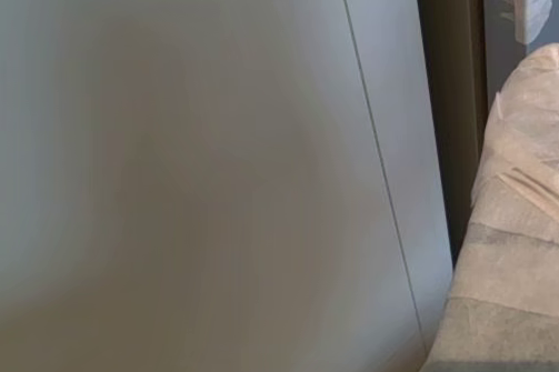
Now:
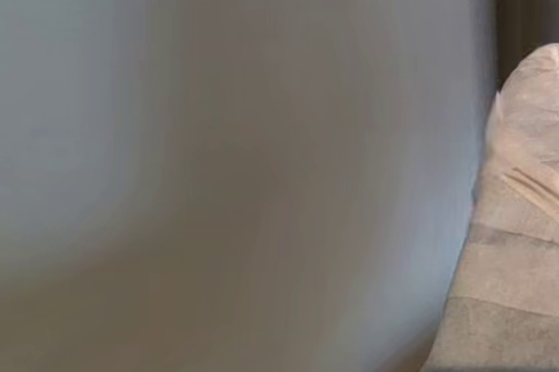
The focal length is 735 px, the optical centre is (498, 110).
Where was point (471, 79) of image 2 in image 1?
[419, 99]
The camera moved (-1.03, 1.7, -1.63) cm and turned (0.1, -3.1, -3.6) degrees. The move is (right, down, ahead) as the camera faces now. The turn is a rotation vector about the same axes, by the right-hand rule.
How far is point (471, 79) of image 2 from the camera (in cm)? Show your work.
Same point in image 1: (419, 99)
Lens distortion: small
Without the rotation = (419, 99) rotated by (-0.1, 3.1, 3.6) degrees = (460, 97)
Parallax in y = 97 − 79 = 18 px
Pixels from centre = 97 − 110 = -13 px
Depth = (focal length × move down − pixels from centre × move ahead) / parallax = (735 × 1.7 − (-13) × (-1.63)) / 18 = (1249.5 − 21.19) / 18 = 1228.31 / 18 = 68.2 cm
